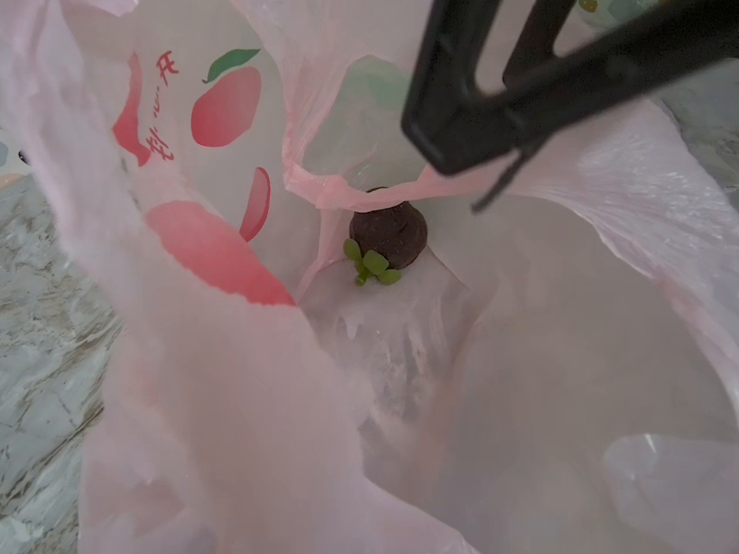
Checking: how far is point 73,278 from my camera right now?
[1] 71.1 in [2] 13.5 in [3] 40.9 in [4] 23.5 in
[2] 13.5 in

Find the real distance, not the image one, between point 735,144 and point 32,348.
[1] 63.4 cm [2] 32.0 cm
[1] 63.4 cm

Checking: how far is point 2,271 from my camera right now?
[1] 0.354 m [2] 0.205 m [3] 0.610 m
[1] 0.354 m

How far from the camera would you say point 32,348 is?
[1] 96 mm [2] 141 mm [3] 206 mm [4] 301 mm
[4] 301 mm

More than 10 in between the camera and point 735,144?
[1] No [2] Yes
[2] Yes

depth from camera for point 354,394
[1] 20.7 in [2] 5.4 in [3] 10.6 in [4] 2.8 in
[3] 10.6 in

